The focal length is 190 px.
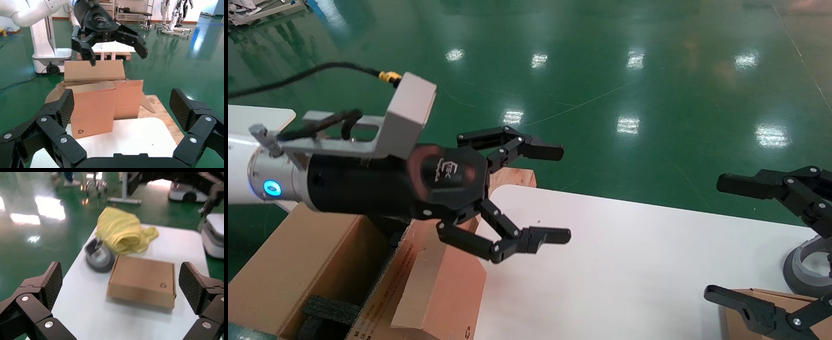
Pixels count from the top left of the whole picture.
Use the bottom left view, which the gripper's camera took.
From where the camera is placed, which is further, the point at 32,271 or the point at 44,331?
the point at 32,271

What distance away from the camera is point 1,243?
229.6 cm

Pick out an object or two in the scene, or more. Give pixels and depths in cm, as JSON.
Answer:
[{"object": "grey tape roll", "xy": [99, 256], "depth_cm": 80.8}, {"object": "yellow cloth", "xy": [125, 232], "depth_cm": 92.3}, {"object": "paler tan box", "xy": [142, 279], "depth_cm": 69.0}]

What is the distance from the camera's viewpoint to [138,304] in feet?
2.12

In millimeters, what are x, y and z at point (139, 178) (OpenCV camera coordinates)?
(41, -113, 275)

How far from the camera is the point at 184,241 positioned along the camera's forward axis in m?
1.02

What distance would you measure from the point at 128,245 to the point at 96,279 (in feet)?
0.97

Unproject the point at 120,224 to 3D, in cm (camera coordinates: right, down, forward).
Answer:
(4.4, -16.4, 98.1)

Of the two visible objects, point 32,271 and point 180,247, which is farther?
point 32,271

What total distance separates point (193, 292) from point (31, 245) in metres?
2.44

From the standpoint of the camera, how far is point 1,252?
2182 millimetres

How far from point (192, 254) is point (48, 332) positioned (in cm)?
97.0

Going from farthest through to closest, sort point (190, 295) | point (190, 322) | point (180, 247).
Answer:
point (180, 247) > point (190, 322) > point (190, 295)

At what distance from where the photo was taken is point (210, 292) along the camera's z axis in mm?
115

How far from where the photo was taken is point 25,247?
89.54 inches

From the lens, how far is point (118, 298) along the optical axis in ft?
2.18

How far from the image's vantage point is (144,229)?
1060mm

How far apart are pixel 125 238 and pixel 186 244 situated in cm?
34.8
